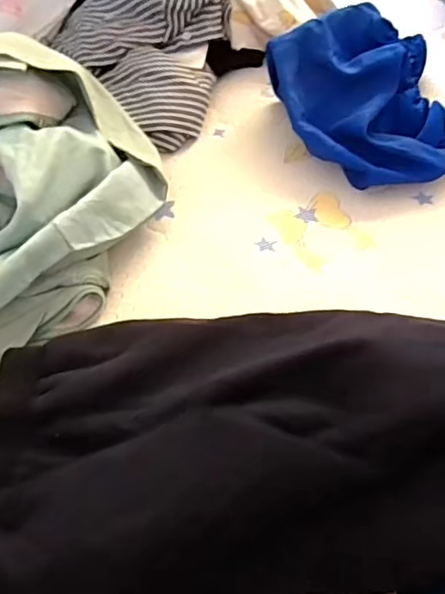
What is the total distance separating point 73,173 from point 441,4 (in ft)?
2.254

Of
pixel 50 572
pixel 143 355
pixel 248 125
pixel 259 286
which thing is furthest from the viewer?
pixel 248 125

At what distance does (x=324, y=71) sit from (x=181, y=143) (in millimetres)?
202

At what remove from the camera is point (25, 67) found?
0.593 meters

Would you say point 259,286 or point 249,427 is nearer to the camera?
point 249,427

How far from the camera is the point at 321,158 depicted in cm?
65.2

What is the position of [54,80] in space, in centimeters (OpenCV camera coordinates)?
(-17.5, -22.8, 62.8)

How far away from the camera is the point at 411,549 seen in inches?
15.25

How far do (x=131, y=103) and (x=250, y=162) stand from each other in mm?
166

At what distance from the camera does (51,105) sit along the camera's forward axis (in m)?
0.623

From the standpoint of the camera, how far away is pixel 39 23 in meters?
0.777

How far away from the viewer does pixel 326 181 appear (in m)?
0.662

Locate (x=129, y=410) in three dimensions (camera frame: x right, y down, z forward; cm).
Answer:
(-8.1, 10.9, 47.4)

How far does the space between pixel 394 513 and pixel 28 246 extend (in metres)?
0.421

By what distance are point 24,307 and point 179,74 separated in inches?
14.67

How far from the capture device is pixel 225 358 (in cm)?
47.3

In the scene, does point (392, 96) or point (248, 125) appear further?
point (248, 125)

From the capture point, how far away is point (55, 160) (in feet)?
1.888

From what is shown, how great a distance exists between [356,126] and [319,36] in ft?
0.406

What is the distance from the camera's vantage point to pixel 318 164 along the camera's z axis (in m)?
0.679

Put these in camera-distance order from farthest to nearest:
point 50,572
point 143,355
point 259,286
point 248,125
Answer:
point 248,125 → point 259,286 → point 143,355 → point 50,572

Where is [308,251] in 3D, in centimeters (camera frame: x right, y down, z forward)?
(10.7, -4.8, 60.2)
